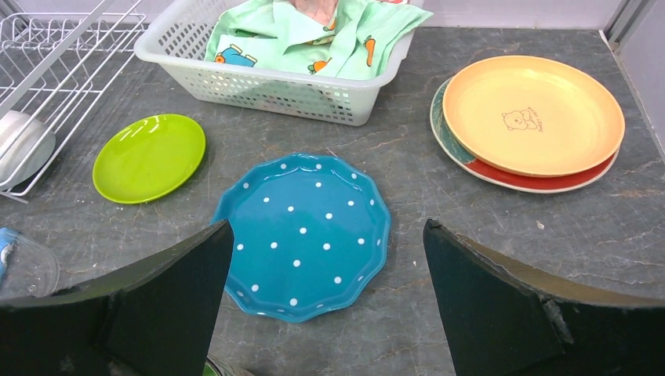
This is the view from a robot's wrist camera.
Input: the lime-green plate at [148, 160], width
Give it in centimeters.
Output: About 14.9 cm
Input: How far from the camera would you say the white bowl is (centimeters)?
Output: About 43.0 cm
